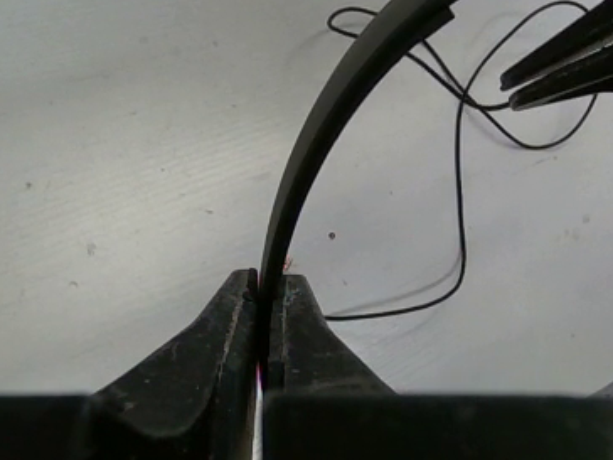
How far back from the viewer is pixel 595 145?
1.561 ft

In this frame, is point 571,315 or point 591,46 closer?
point 591,46

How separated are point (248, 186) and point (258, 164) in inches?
0.58

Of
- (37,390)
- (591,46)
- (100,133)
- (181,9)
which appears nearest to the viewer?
(591,46)

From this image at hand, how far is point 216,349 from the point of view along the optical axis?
0.098 metres

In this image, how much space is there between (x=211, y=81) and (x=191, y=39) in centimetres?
2.7

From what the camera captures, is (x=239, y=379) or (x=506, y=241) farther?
(x=506, y=241)

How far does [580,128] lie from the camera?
18.61 inches

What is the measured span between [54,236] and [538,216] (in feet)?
1.002

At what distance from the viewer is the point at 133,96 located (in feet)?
1.181

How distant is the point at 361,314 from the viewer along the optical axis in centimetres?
38.9

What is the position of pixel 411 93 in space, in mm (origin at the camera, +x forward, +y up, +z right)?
(426, 88, 68)

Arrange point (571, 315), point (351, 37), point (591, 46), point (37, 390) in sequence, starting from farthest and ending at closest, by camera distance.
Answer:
point (571, 315)
point (351, 37)
point (37, 390)
point (591, 46)

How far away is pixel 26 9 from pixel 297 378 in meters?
0.329

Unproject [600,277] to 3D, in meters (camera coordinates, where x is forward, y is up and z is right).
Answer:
(0.457, -0.032, 0.202)

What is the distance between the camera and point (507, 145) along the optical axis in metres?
0.447

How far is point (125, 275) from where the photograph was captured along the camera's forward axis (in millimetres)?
344

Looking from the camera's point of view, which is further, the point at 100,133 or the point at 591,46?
the point at 100,133

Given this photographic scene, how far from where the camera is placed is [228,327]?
10.7 cm

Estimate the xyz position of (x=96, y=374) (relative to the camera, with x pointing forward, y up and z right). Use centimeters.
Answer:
(33.2, -7.3, -10.6)

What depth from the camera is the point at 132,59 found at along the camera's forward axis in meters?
0.363

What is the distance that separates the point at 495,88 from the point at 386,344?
0.192m

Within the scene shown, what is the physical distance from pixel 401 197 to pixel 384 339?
8.7cm
